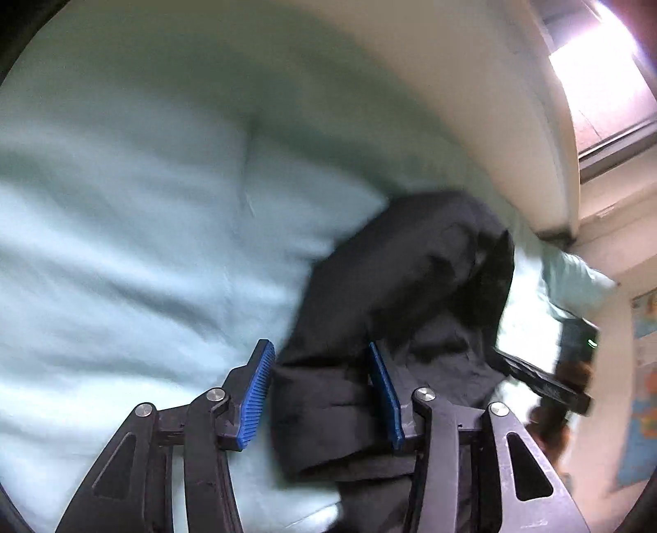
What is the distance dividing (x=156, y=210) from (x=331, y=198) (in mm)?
102

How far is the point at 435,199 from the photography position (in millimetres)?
159

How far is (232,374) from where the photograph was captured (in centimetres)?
8.6

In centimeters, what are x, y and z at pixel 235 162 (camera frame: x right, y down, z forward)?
(-4.4, -5.9, 11.4)

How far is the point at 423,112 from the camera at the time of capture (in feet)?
0.741

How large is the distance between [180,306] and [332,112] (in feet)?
0.534

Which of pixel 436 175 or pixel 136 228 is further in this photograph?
pixel 436 175

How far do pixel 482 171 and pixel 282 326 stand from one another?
38.9 cm

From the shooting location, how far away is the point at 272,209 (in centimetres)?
12.6

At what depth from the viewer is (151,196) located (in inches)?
3.37

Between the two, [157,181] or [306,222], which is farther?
[306,222]

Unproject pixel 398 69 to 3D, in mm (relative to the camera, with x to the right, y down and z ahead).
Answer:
(80, -223, 192)

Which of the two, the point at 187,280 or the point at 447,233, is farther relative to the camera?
the point at 447,233

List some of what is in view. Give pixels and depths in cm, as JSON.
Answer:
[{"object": "black garment", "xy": [394, 294], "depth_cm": 12.5}, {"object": "pale green bed sheet", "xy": [123, 230], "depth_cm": 7.7}]

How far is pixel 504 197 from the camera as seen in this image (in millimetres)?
385

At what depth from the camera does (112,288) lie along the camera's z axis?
2.82 inches

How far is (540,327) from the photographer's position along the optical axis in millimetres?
470

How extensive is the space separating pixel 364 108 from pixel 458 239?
0.133 meters
